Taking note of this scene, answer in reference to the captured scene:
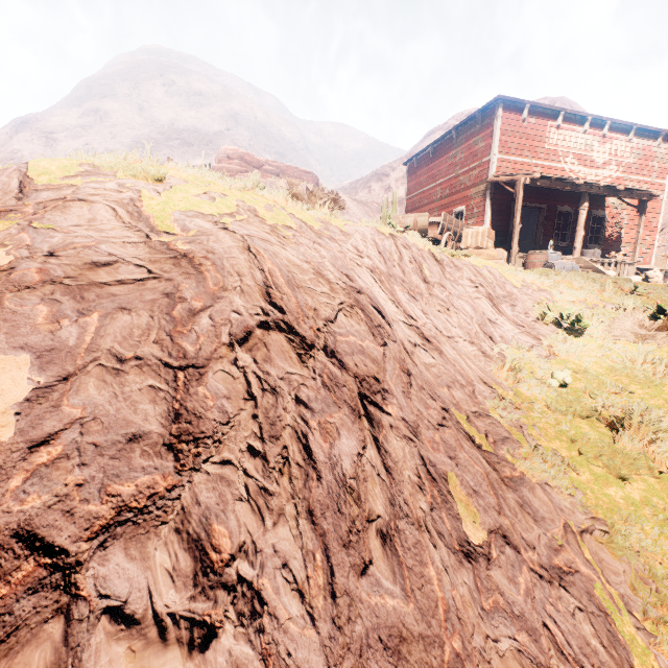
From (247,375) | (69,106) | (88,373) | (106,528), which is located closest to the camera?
(106,528)

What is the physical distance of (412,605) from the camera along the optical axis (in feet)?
4.95

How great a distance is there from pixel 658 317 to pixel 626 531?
19.6 feet

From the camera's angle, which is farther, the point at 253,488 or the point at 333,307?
the point at 333,307

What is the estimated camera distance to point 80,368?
148cm

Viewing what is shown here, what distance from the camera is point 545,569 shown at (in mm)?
2133

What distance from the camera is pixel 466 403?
141 inches

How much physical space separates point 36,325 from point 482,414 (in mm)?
3616

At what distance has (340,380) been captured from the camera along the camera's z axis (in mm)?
2178

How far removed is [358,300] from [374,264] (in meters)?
1.94

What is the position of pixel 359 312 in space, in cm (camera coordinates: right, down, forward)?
(23, -20, 304)

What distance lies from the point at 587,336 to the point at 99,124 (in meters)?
98.9

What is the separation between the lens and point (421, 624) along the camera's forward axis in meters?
1.47

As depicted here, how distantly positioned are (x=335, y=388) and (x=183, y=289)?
1.13 meters

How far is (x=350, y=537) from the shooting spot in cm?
150

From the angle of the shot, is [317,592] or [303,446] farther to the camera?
[303,446]

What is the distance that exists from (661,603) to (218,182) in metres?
5.99

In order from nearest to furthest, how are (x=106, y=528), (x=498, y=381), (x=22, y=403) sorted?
(x=106, y=528) → (x=22, y=403) → (x=498, y=381)

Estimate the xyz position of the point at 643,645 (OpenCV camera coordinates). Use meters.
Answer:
(1.81, 1.82, 1.95)

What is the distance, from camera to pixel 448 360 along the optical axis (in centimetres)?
418

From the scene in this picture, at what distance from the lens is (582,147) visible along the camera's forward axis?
1477cm

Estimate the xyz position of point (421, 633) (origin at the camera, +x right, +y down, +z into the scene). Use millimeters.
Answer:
(378, 1296, 1447)
